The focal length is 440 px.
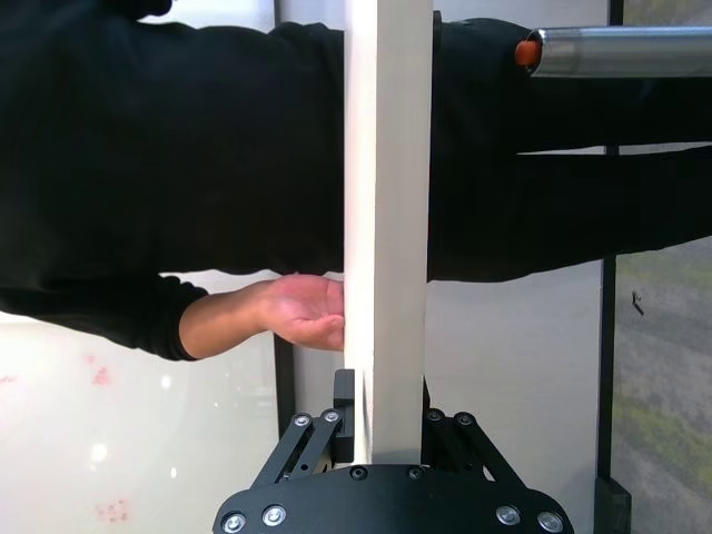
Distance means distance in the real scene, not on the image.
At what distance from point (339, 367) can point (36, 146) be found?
1.007 metres

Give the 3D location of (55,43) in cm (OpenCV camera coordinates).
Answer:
(-30.6, -23.5, 44.7)

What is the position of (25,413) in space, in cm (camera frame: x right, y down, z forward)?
(-95.6, 41.6, 126.9)

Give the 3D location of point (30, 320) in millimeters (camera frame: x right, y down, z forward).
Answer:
(-922, 142, 1244)

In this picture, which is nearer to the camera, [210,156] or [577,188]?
[210,156]

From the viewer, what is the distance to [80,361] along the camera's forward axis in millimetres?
1270

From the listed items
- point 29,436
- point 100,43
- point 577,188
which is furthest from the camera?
point 29,436

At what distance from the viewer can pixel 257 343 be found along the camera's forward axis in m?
1.307

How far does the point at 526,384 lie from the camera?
137.7 centimetres

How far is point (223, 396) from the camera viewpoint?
1.316 m

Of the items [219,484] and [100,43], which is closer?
[100,43]

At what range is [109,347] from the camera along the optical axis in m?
1.274

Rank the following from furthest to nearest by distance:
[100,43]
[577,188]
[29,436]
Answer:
[29,436], [577,188], [100,43]

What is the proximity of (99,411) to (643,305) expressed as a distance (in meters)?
1.604

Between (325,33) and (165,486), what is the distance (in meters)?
1.348

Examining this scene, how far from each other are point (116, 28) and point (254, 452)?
1192mm

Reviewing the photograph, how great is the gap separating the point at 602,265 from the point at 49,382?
67.18 inches

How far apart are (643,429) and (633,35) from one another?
132.5cm

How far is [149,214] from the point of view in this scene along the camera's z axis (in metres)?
0.522

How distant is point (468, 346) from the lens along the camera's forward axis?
1.348 metres

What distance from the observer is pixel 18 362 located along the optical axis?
1.252 meters

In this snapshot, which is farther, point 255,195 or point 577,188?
point 577,188

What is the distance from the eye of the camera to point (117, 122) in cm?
47.7
